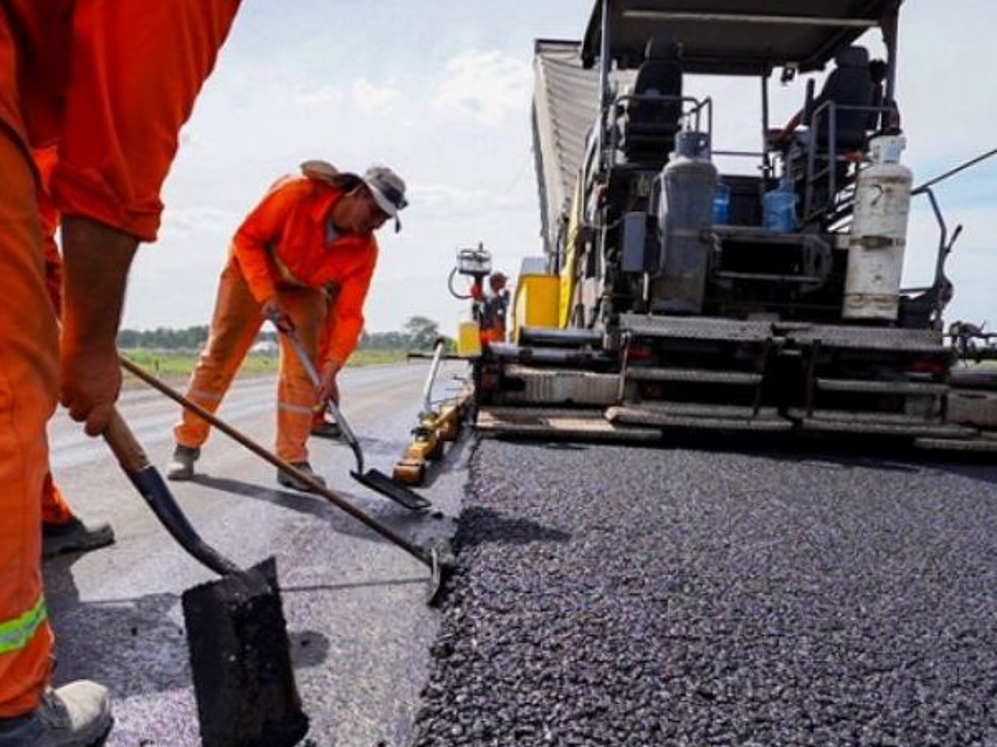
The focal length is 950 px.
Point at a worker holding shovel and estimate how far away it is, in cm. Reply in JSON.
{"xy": [293, 296], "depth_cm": 445.0}
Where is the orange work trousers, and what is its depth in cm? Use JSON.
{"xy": [235, 349], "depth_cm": 450.4}
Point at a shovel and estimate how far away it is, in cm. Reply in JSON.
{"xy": [225, 643], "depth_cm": 193.0}
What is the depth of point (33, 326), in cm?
175.9
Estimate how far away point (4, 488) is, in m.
1.727
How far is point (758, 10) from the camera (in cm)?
601.2
